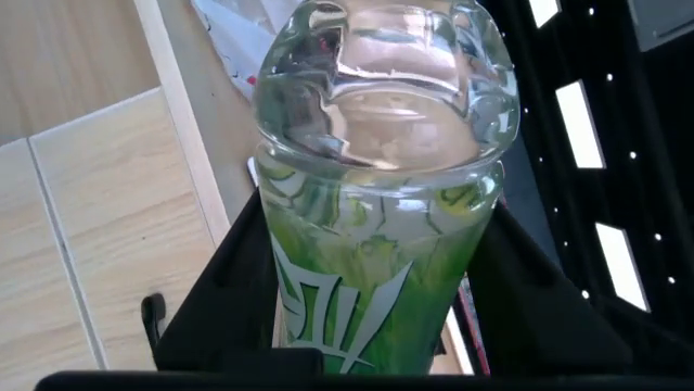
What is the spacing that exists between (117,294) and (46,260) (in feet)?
0.238

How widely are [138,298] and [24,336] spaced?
11.5 centimetres

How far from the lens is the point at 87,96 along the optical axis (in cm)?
29.3

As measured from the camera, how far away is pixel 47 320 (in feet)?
0.991

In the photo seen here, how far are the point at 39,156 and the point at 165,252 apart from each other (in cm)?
14.0

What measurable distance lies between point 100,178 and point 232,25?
0.663 feet

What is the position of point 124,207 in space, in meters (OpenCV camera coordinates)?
(-0.182, 0.011, 0.289)

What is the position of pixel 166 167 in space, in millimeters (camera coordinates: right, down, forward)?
(-143, -21, 282)

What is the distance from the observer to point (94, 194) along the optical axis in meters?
0.292

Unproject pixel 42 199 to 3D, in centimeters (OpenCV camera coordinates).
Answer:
(-25.8, 0.4, 30.0)

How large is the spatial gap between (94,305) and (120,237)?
6.3 cm

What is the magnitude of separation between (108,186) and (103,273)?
7.2 centimetres

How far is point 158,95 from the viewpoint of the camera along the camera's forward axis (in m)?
0.282

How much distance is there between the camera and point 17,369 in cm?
30.8

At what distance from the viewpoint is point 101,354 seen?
296mm

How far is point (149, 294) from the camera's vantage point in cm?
28.8

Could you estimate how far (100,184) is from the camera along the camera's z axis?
291 mm

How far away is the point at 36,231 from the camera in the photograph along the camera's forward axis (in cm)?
30.1
